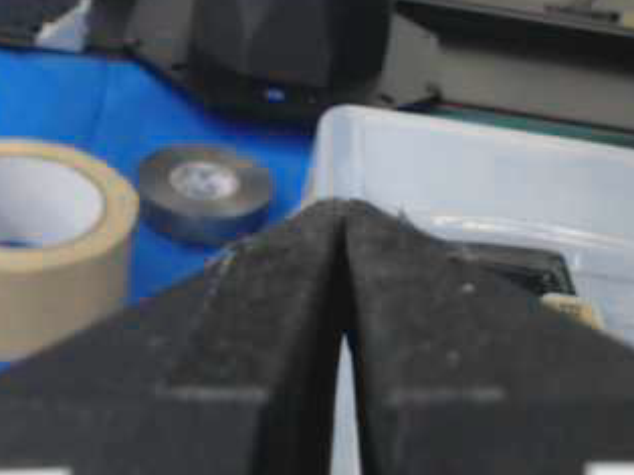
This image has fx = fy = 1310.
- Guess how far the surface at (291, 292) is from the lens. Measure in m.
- 0.117 metres, roughly.
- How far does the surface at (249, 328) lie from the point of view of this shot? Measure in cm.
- It's 10.7 centimetres away.
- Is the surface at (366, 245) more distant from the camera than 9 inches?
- no
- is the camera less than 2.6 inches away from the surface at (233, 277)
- no
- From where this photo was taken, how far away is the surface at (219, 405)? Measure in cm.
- Roughly 9.0 centimetres from the viewpoint.
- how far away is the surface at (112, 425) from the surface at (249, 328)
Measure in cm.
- Roughly 2.3 centimetres.
